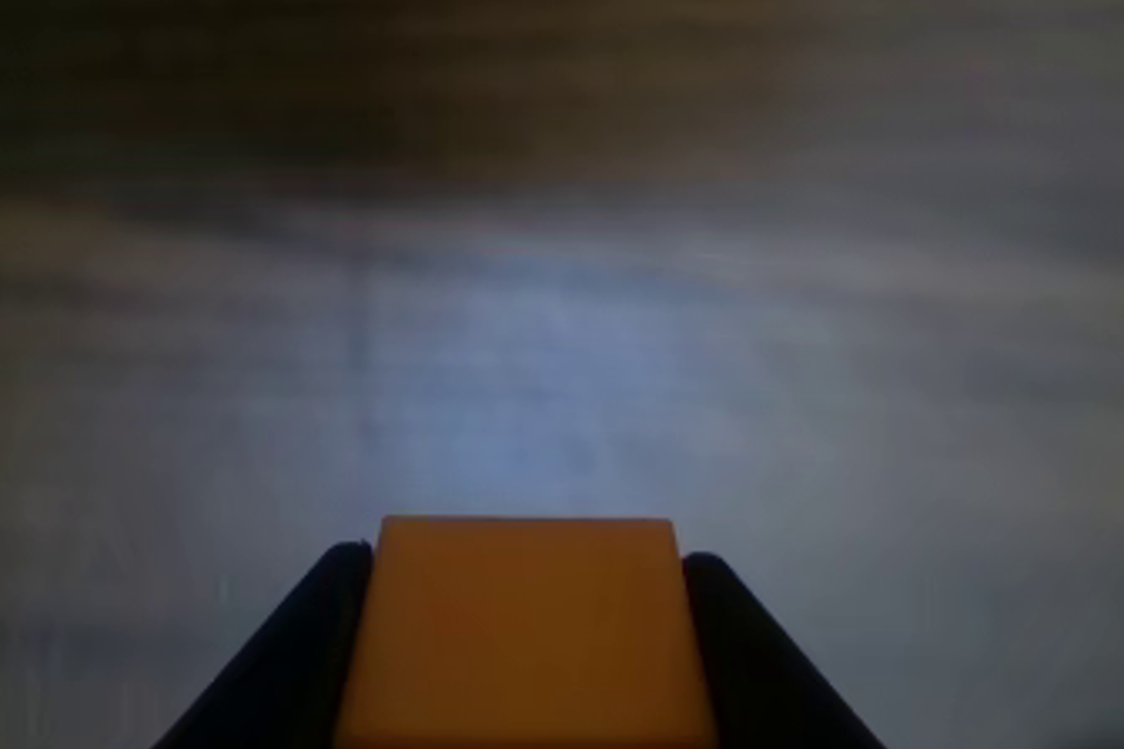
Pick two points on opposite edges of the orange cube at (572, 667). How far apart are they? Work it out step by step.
Physical span ≈ 2.5 cm
Edges: (352, 667), (697, 667)
Apparent span = 697 − 352 = 345 px
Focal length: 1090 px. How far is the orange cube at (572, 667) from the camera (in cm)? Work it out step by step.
Distance from the camera = focal length × physical span ÷ apparent span = 1090 × 2.5 ÷ 345 = 7.9 cm
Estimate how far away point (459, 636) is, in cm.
8.1
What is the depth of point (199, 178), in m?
0.165
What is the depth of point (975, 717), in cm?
19.3
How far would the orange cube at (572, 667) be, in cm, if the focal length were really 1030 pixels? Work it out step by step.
Distance from the camera = focal length × physical span ÷ apparent span = 1030 × 2.5 ÷ 345 = 7.5 cm
